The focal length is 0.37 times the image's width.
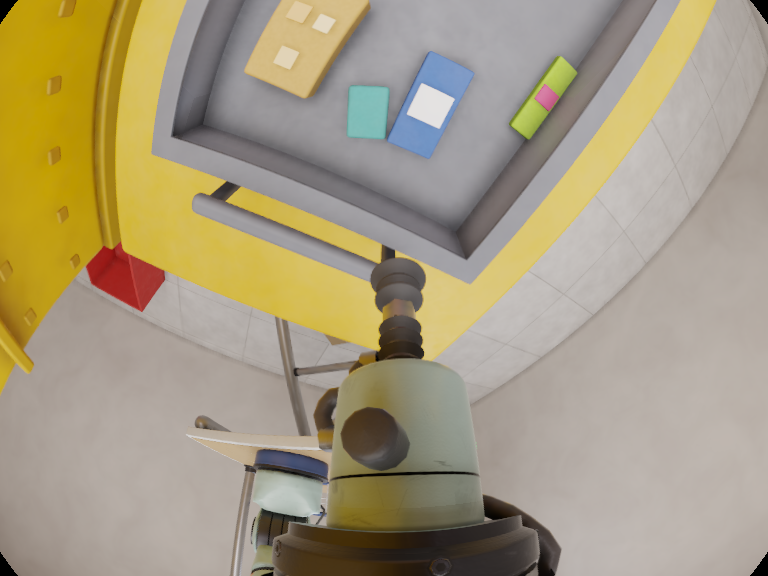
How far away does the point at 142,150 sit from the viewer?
311 mm

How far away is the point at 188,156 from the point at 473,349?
6.285ft

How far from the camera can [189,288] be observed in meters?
1.509

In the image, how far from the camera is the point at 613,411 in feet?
3.995

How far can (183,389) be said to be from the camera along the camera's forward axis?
5.324 feet

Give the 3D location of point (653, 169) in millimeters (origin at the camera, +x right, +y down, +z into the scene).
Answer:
(1425, -627, 897)

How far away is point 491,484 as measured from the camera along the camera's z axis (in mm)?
1810

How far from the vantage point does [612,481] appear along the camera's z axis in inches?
38.76

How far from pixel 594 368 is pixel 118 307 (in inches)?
147.24

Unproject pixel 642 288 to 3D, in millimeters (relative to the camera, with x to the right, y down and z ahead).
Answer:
(1707, 3, 1299)

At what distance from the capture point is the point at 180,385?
1.627 metres

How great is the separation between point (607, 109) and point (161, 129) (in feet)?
1.701

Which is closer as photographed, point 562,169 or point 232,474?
point 562,169

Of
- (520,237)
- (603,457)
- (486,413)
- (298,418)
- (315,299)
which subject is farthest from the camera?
(486,413)

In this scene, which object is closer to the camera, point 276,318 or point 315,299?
point 315,299

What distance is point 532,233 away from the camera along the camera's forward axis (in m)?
0.428

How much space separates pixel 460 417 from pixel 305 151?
37.0cm

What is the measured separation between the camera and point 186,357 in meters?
1.793

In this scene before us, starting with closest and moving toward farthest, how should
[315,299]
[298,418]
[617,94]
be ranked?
[617,94] → [315,299] → [298,418]

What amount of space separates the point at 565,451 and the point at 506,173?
196.9 centimetres

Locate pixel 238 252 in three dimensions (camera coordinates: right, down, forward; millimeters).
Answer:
(-265, -65, 462)

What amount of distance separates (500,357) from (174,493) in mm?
2513

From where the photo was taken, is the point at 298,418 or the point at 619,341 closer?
the point at 298,418
